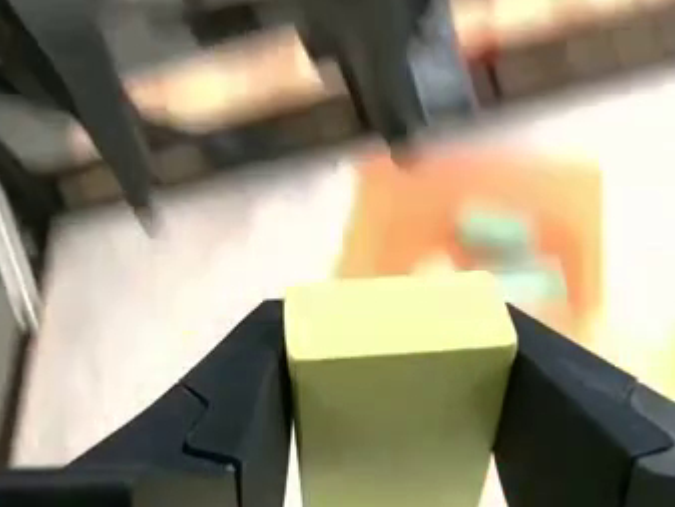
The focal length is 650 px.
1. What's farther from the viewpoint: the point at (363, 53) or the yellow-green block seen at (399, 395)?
point at (363, 53)
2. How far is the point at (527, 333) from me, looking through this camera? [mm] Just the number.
93
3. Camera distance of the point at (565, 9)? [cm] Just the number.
63
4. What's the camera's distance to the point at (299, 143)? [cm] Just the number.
62
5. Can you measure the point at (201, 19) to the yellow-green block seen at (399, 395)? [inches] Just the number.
6
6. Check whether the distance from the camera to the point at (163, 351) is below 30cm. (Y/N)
N
